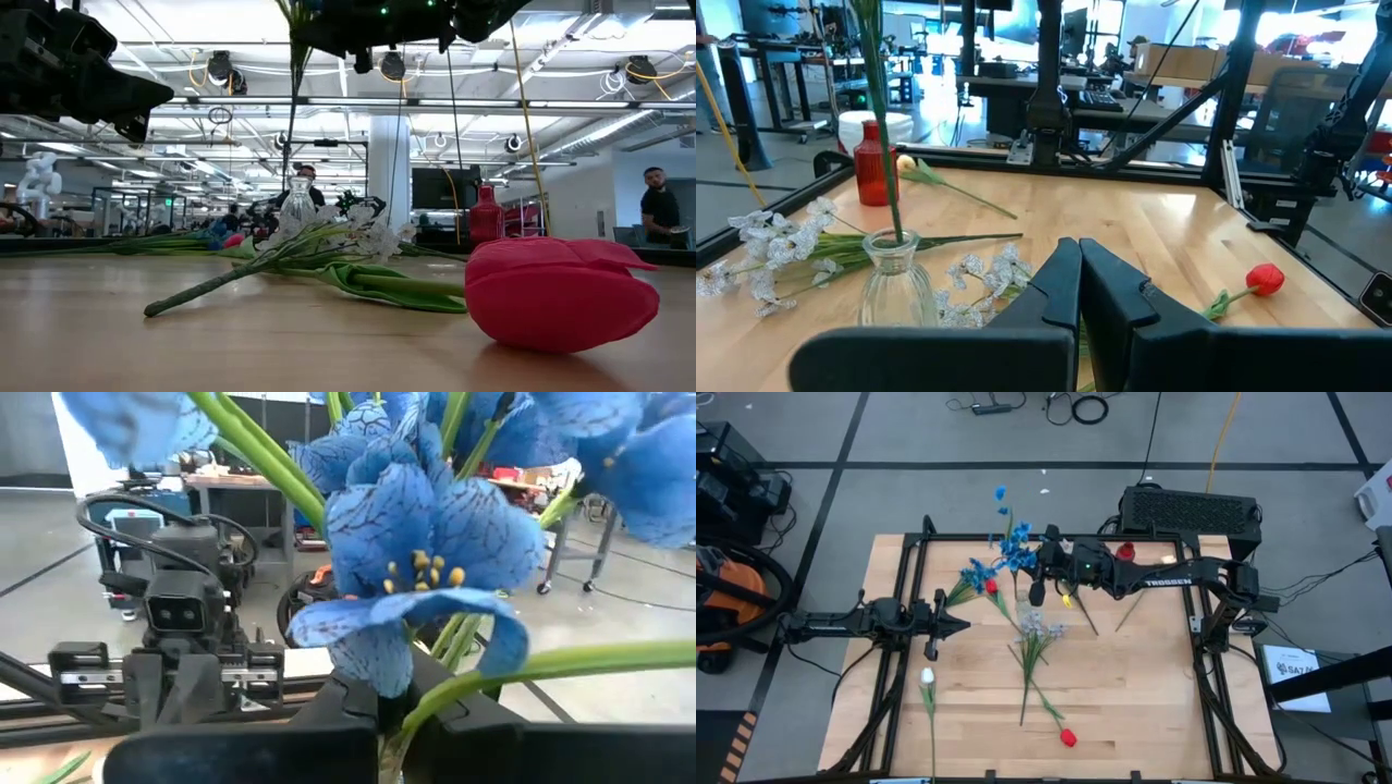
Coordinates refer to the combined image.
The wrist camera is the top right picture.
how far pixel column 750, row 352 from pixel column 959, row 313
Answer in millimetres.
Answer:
157 millimetres
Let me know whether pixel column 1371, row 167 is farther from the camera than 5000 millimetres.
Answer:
no
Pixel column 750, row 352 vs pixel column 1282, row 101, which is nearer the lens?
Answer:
pixel column 750, row 352
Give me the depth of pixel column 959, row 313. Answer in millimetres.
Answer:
308 millimetres
